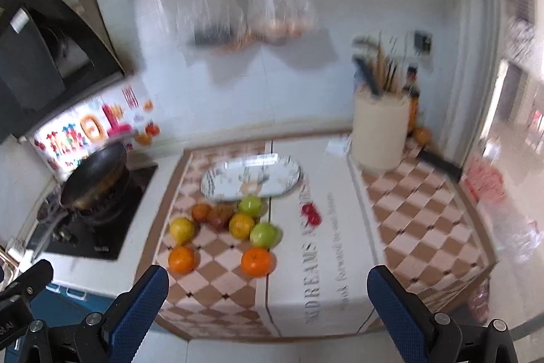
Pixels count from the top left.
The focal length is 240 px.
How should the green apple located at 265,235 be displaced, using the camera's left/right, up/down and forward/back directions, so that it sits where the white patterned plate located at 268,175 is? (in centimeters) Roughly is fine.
right by 1 centimetre, up by 14 centimetres, forward by 18 centimetres

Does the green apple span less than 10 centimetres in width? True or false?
true

